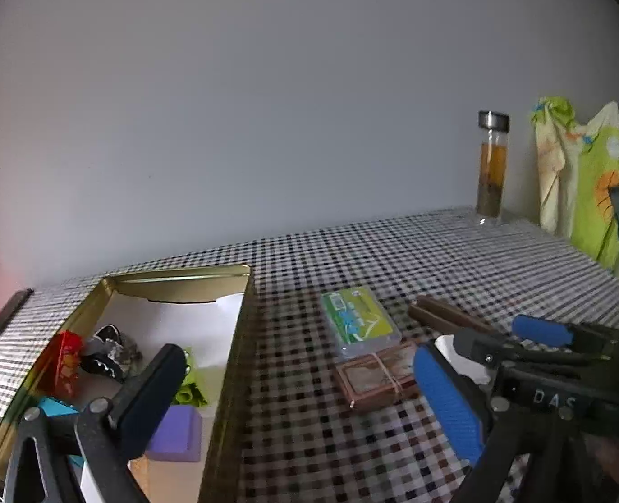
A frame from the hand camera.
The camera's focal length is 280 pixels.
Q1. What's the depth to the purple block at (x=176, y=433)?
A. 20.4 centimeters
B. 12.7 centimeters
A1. B. 12.7 centimeters

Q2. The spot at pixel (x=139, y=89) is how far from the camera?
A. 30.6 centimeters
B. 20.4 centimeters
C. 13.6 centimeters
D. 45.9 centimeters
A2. A. 30.6 centimeters

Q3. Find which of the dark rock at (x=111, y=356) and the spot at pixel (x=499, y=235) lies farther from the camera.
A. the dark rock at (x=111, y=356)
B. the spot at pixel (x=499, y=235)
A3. B. the spot at pixel (x=499, y=235)

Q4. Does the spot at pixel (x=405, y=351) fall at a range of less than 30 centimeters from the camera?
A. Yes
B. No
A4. A. Yes

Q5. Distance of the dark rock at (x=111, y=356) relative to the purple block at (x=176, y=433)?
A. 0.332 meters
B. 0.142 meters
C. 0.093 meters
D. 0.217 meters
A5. C. 0.093 meters

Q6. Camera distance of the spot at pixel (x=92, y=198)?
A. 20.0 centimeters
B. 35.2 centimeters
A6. B. 35.2 centimeters

